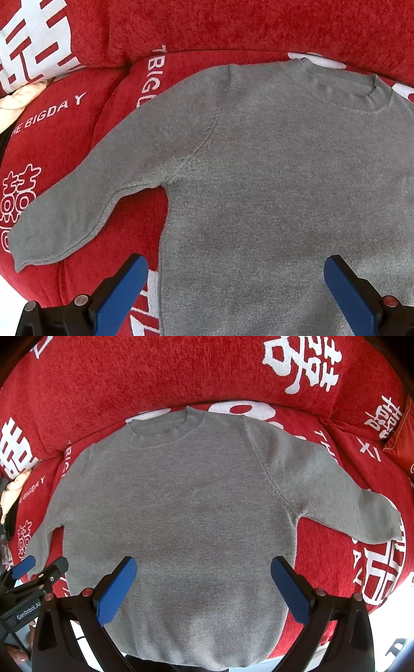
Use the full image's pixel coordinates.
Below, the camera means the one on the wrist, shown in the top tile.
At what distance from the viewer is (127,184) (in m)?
0.205

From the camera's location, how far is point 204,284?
0.180 metres

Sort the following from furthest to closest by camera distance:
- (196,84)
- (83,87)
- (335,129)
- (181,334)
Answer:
(83,87) > (196,84) > (335,129) > (181,334)

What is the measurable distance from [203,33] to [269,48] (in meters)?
0.101

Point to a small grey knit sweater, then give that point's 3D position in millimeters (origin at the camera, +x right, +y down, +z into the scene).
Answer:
[284, 200], at (76, 32, 197)

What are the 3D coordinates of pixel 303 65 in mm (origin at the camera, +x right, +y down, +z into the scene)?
(135, -157, 262)

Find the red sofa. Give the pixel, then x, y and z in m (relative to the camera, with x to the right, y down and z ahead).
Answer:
[233, 12], at (0.026, -0.207, 0.223)

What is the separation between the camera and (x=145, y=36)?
0.934 feet

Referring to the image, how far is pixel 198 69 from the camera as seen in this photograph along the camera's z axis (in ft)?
0.991

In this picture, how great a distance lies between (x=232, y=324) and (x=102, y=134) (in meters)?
0.315

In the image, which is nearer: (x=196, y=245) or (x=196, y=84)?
(x=196, y=245)

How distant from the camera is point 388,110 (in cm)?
21.8

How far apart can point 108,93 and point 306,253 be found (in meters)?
0.406

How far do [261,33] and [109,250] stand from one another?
348 mm

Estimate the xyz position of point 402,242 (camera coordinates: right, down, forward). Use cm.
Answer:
(21.8, 7.7, 15.0)

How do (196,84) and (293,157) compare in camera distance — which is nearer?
(293,157)

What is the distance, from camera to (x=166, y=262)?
19.3cm

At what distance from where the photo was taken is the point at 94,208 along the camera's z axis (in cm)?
23.5

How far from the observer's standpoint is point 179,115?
25.1cm
